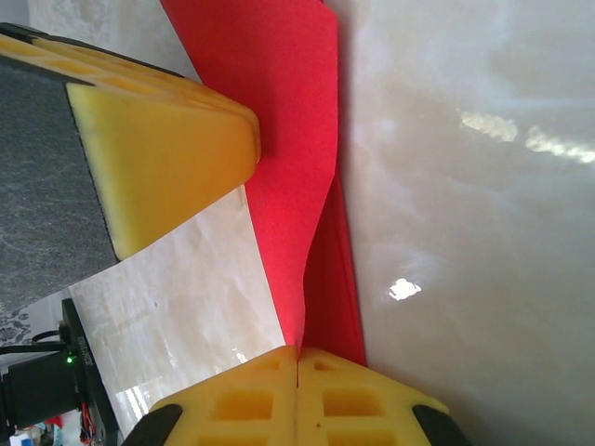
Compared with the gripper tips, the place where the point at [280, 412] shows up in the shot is lower.
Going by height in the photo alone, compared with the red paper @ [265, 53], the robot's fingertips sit lower.
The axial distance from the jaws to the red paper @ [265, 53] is 3 cm.
